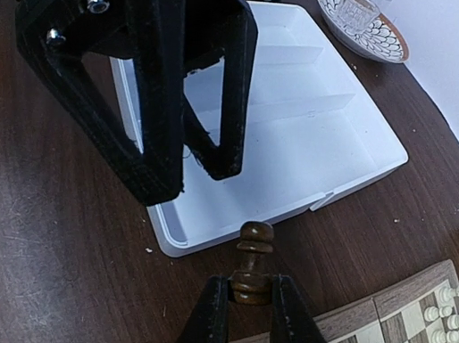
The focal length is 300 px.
The gripper-frame vertical offset from the gripper line to the board at pixel (388, 318) comes out to 151 mm down.
Only counting the approach direction, the white tray at pixel (321, 141) is forward of the fingertip plane by 235 mm.
For the fingers to line up with the board at pixel (388, 318), the hand should shift 125 mm right.
